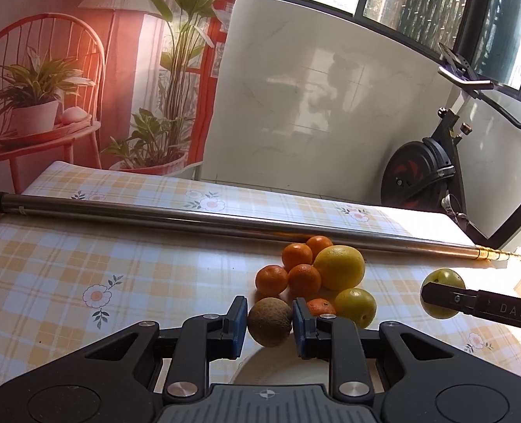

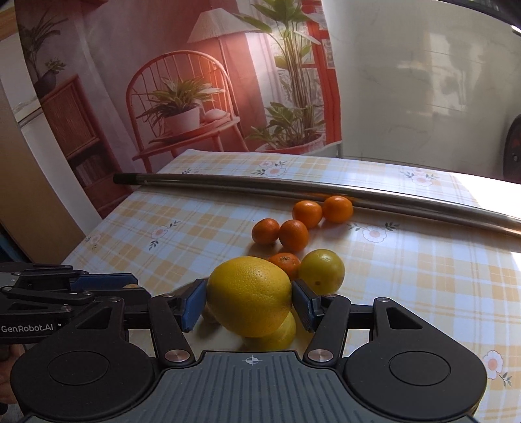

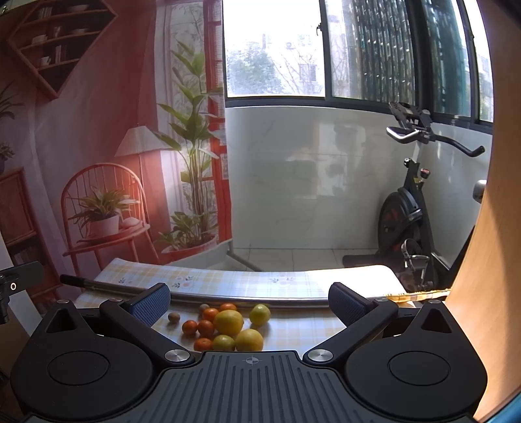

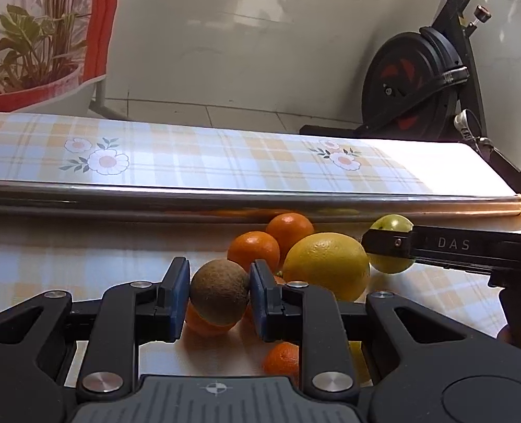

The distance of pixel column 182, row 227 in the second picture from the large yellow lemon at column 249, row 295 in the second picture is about 27.4 cm.
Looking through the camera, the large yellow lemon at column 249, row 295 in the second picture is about 12.7 cm away.
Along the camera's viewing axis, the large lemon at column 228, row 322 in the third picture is 46.9 cm out.
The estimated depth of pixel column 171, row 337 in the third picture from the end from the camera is 6.3 cm.
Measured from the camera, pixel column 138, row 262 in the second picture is 33.8 cm away.
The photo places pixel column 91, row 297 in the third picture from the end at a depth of 12.6 cm.
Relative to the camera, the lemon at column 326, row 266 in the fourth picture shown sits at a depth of 25.3 cm.
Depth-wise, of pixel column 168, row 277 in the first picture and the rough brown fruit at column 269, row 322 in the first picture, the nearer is the rough brown fruit at column 269, row 322 in the first picture.
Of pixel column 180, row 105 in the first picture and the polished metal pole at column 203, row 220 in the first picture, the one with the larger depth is pixel column 180, row 105 in the first picture.
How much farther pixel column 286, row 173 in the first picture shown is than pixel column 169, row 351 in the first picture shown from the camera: 149.3 cm.
